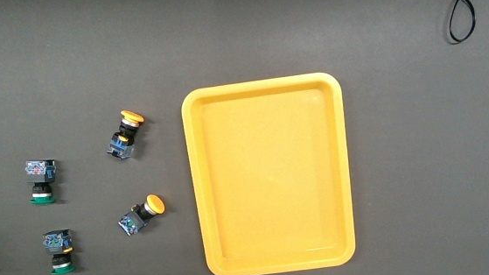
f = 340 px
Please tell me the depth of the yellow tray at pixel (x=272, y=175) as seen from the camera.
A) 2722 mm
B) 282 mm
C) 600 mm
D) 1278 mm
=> C
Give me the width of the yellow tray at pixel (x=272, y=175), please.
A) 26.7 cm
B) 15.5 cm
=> A
